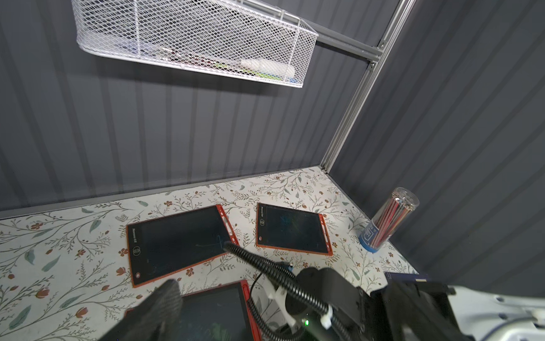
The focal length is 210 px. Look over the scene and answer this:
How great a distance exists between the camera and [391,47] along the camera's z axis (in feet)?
2.239

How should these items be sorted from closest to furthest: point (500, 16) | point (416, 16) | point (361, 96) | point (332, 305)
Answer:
point (332, 305) < point (500, 16) < point (416, 16) < point (361, 96)

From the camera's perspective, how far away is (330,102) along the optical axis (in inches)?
29.78

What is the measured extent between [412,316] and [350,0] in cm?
69.1

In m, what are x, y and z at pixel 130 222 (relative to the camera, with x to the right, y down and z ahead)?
(-0.328, 0.113, 0.507)

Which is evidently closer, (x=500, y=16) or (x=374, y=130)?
(x=500, y=16)

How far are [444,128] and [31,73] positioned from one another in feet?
3.041

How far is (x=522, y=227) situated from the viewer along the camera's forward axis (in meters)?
0.478

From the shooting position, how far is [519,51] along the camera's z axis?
1.484 feet

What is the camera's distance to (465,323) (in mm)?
186

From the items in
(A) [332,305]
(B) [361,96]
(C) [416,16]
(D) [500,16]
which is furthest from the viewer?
(B) [361,96]

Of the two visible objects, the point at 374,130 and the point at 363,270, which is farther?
the point at 374,130

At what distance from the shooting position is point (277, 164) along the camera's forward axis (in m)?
0.821

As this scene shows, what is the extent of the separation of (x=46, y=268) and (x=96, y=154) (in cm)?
22.1

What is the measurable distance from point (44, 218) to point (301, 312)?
56.5 cm

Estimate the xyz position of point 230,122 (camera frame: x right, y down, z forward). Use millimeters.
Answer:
(-117, -130, 610)

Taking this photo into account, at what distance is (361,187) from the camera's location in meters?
0.844

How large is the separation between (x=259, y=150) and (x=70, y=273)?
0.521 m

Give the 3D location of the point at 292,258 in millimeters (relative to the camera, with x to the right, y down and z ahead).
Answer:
(53, 215, 550)

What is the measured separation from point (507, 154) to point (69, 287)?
0.960 m

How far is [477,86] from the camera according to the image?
0.518 metres

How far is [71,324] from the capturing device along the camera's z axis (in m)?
0.354

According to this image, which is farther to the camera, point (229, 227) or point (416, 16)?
point (416, 16)
